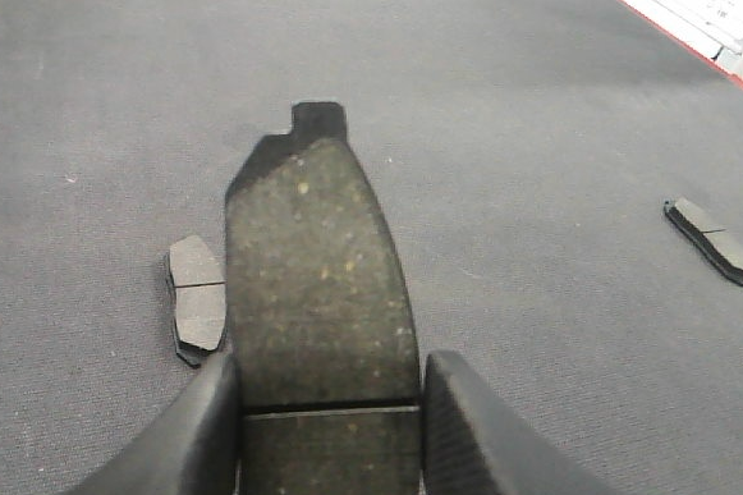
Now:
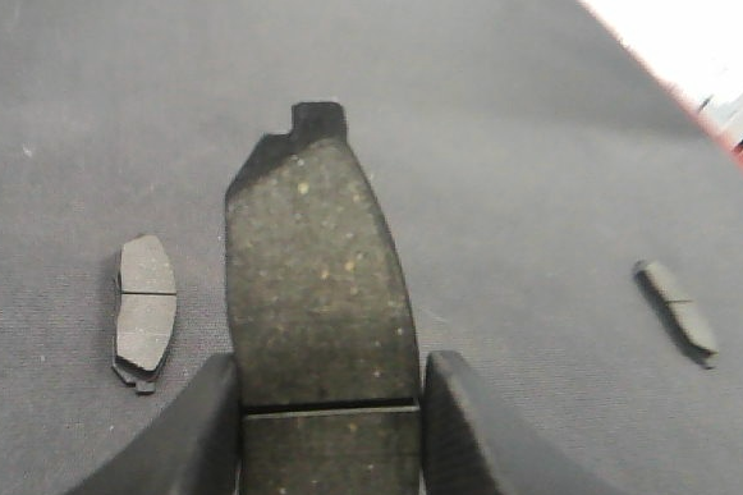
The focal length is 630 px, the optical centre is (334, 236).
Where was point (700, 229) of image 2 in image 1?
[725, 163]
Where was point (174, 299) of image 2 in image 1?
[223, 287]
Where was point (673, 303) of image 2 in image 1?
[707, 234]
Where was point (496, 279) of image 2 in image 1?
[526, 234]
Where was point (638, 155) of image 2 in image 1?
[651, 104]
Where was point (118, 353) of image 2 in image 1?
[180, 339]
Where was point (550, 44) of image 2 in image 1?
[547, 16]
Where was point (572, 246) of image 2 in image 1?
[597, 195]
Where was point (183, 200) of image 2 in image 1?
[217, 203]
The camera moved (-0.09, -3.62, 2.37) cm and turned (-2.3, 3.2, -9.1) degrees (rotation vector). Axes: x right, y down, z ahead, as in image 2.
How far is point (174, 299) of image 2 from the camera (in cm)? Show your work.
Match in image 1: (223, 287)
Lens distortion: small
With the camera's turn undone = (223, 287) rotated by (2.3, -3.2, 9.1) degrees = (182, 241)
Disparity in y = 241 − 299 = -58 px
Pixels from centre = 241 − 236 = 5 px
Depth = (focal length × move down − pixels from centre × move ahead) / disparity = (630 × (-3.62) − 5 × 2.37) / (-58) = (-2280.6 − 11.85) / (-58) = -2292.45 / (-58) = 39.5 cm
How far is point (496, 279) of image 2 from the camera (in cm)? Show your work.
Match in image 1: (526, 234)
Lens distortion: small
With the camera's turn undone = (526, 234) rotated by (2.3, -3.2, 9.1) degrees = (488, 236)
Disparity in y = 236 − 279 = -43 px
Pixels from centre = 236 − 236 = 0 px
Depth = (focal length × move down − pixels from centre × move ahead) / disparity = (630 × (-3.62) − 0 × 2.37) / (-43) = (-2280.6 − 0) / (-43) = -2280.6 / (-43) = 53.0 cm
